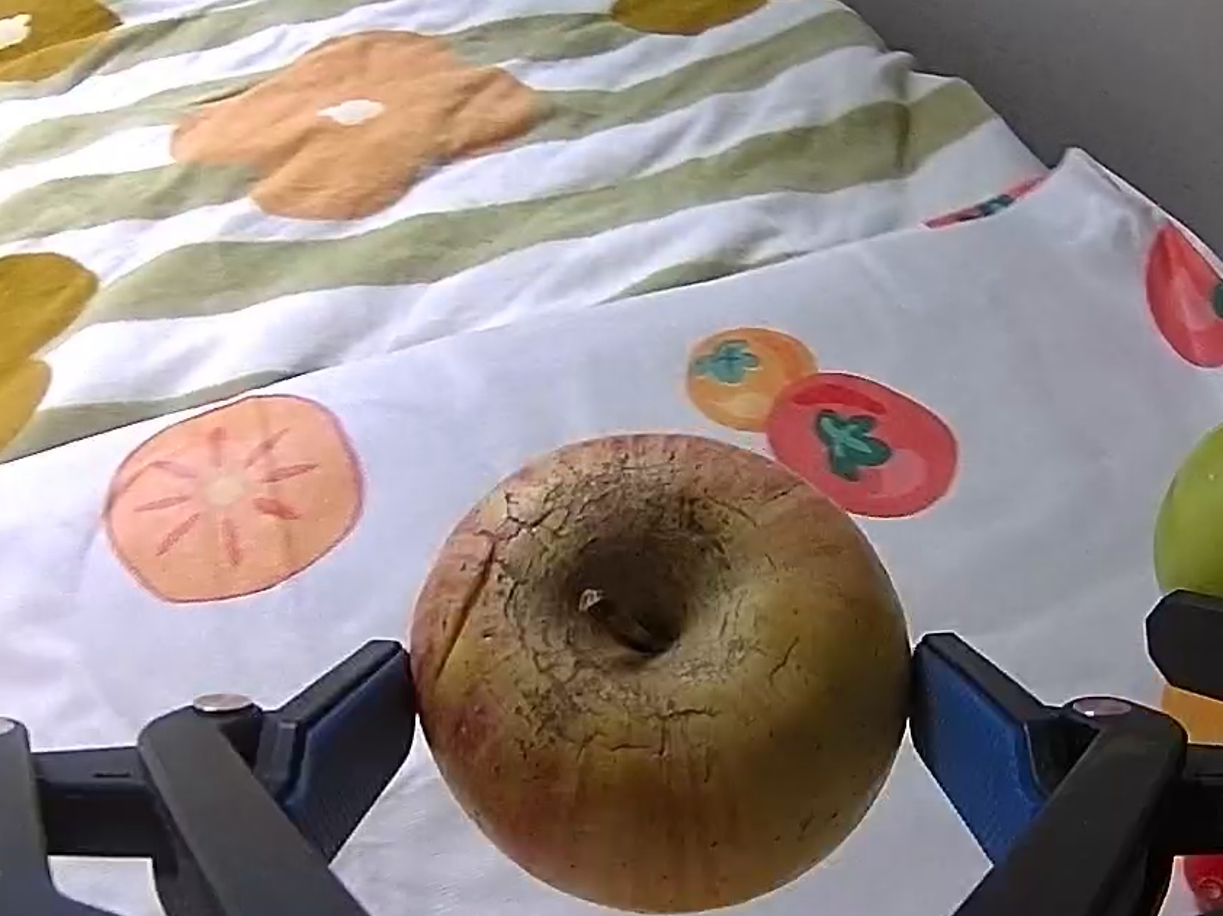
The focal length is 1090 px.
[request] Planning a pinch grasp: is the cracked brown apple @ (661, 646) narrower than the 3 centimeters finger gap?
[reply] No.
